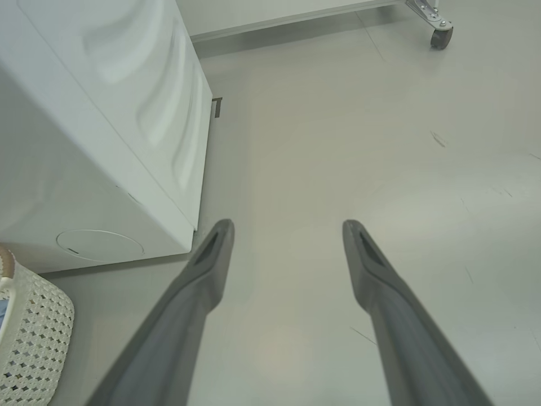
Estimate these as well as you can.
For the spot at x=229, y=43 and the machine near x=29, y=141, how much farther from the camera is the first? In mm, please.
772mm
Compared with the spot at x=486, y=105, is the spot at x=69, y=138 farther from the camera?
no
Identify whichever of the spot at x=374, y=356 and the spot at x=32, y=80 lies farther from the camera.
the spot at x=374, y=356
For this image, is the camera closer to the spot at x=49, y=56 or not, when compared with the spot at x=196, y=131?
yes
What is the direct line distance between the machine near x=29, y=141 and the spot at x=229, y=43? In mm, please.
927mm
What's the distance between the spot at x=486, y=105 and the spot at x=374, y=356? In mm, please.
574mm
